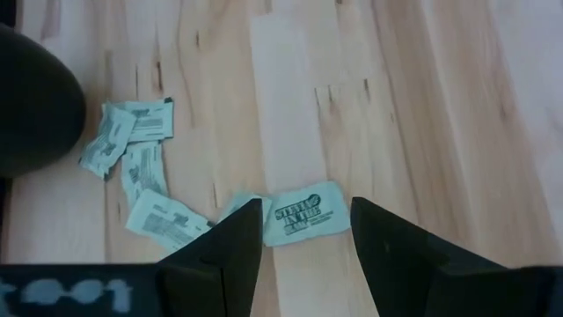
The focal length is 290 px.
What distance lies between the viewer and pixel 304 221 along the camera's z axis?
194mm

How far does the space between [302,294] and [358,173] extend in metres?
0.090

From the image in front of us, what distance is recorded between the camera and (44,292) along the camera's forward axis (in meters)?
0.034

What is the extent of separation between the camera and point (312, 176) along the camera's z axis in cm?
20.0

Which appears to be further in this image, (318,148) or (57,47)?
(57,47)

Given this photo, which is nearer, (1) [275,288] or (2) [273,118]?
(1) [275,288]

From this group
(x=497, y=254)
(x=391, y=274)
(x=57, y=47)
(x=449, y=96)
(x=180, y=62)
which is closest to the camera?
(x=391, y=274)

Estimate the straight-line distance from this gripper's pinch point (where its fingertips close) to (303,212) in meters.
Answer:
0.087

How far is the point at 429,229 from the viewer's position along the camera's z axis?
183 millimetres

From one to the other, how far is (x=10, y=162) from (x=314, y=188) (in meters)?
0.208

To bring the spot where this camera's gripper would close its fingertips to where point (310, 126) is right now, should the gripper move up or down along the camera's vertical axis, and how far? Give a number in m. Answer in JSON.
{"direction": "up", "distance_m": 0.044}

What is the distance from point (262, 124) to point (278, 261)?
0.323 ft

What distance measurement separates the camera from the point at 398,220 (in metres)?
0.083

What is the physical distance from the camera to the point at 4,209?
0.235 metres

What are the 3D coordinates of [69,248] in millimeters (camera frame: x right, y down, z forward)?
(-168, 68, 220)

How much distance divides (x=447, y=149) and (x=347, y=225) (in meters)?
0.084

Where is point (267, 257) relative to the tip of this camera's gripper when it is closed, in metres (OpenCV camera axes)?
(-0.021, 0.047, 0.086)

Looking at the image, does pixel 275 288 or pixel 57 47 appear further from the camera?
pixel 57 47

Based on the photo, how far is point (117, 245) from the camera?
214 millimetres

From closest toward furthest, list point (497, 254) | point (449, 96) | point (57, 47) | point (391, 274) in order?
1. point (391, 274)
2. point (497, 254)
3. point (449, 96)
4. point (57, 47)

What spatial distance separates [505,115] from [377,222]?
0.168 m

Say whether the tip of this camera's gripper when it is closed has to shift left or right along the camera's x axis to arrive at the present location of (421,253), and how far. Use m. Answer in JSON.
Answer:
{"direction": "right", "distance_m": 0.021}

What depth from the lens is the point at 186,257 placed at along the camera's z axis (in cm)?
6.2

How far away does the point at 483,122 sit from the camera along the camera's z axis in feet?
0.620

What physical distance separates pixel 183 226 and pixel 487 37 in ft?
0.836

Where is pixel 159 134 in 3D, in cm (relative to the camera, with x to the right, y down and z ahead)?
(-9.6, -2.1, 22.1)

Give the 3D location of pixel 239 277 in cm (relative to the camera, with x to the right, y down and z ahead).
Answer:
(-1.1, 2.8, 6.9)
